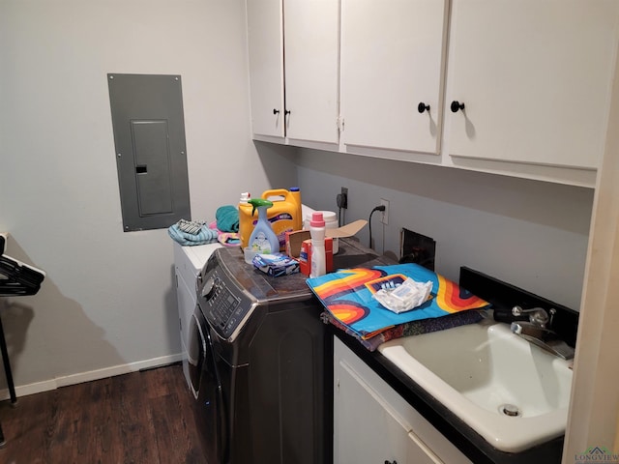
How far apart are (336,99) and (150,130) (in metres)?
1.35

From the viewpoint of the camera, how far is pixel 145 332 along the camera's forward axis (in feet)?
9.05

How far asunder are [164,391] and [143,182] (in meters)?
1.23

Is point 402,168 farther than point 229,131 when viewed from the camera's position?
No

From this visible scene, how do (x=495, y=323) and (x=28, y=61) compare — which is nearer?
(x=495, y=323)

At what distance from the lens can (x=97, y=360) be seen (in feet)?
8.79

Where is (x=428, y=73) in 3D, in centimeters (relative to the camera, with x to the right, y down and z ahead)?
(31, -41, 113)

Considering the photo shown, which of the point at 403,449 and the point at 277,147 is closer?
the point at 403,449

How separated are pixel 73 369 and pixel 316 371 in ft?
6.10

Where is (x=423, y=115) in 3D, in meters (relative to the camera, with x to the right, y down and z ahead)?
(0.30, -0.31, 1.18)

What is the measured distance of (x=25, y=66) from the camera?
7.28 feet

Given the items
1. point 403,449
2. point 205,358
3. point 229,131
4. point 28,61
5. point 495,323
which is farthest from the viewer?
point 229,131

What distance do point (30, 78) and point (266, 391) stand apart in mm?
1989

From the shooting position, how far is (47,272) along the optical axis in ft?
8.11

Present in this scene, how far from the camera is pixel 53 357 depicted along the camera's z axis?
8.44 ft

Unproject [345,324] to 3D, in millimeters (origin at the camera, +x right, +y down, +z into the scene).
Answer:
(99, 251, 1198)

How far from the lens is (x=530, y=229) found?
124cm

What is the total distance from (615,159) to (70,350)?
285 cm

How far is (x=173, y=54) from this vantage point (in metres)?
2.48

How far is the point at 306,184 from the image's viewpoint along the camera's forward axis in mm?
2783

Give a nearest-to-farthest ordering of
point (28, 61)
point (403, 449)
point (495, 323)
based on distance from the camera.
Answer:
point (403, 449), point (495, 323), point (28, 61)

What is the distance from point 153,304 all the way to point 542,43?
2502 mm

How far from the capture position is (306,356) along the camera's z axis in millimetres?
1479
